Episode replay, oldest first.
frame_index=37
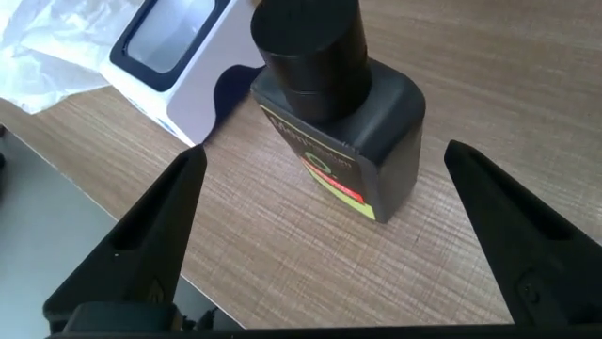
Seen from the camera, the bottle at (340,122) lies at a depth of 4.4 inches.
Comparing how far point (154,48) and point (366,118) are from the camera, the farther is point (154,48).
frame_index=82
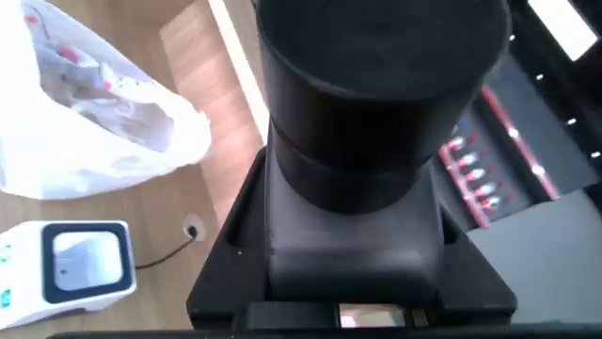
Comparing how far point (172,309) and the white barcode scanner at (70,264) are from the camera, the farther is point (172,309).
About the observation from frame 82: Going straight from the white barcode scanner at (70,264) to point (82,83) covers 11.6 inches.
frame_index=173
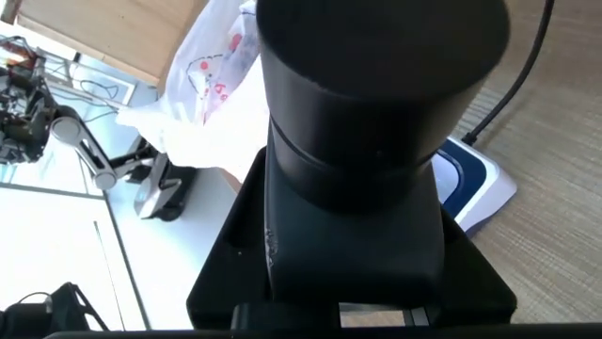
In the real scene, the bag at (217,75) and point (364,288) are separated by 17.1 inches, point to point.
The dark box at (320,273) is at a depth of 2.6 inches.
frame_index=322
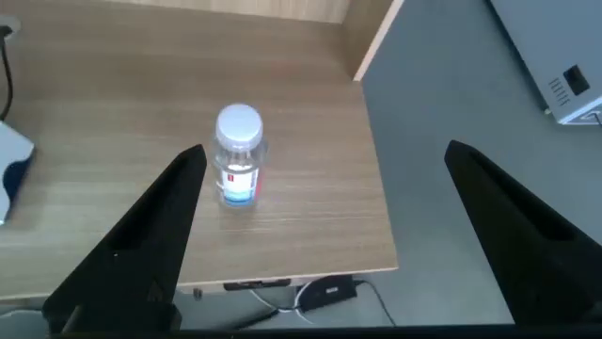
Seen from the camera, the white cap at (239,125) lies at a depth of 11.5 inches.
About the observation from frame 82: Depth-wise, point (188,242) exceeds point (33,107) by 8.6 inches.
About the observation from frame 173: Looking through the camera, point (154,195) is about 67.4 inches away.
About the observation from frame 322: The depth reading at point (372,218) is 18.8 inches.
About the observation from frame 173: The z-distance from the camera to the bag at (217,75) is 17.5 inches.
